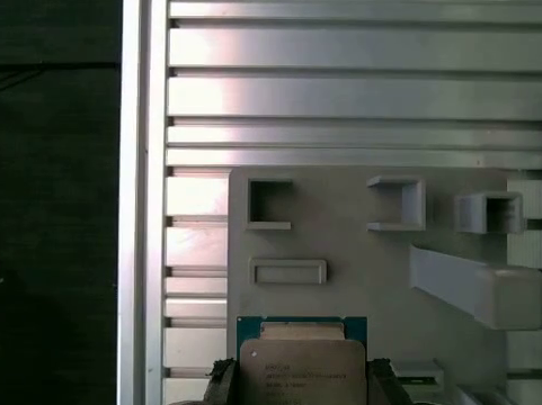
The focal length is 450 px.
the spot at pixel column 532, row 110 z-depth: 0.354 meters
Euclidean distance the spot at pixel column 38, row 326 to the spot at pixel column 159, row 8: 1.090 meters
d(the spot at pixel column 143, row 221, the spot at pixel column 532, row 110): 0.324 meters
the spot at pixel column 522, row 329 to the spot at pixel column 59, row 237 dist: 1.197 meters
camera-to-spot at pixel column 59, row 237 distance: 1.190 meters
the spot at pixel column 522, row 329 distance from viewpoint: 0.207 meters
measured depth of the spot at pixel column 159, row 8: 0.358 meters
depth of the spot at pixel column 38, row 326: 1.180 meters
